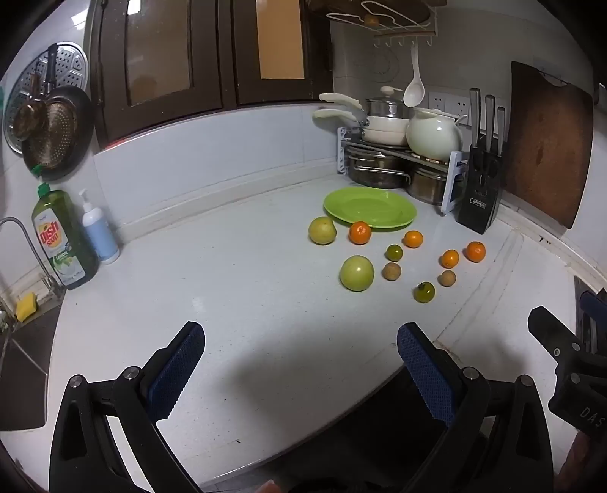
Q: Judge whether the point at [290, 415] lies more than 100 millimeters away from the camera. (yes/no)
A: yes
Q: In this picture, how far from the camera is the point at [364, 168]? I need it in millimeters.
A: Its depth is about 603 millimeters.
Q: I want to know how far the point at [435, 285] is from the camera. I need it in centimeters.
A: About 32.4 centimeters from the camera.
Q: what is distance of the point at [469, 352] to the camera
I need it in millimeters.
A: Roughly 222 millimeters.
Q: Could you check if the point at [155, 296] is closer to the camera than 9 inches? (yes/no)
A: no
